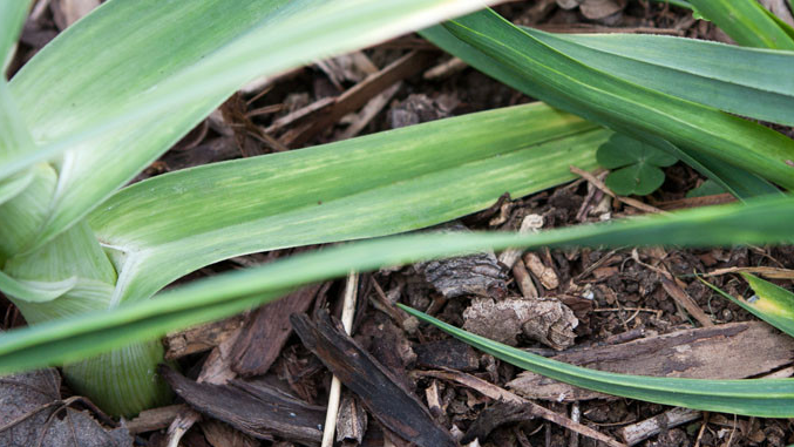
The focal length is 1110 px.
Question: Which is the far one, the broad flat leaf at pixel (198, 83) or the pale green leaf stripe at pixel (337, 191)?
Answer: The pale green leaf stripe.

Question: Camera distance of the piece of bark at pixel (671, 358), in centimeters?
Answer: Approx. 33.9 cm.

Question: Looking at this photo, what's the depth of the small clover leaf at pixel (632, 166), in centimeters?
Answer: Approx. 36.4 cm.

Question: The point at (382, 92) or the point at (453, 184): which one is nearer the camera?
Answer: The point at (453, 184).

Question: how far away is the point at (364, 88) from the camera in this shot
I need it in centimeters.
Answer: Approx. 42.6 cm.

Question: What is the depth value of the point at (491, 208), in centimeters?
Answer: Approx. 36.8 cm.

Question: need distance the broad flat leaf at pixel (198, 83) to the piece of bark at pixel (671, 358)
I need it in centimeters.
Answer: Approx. 18.2 cm.

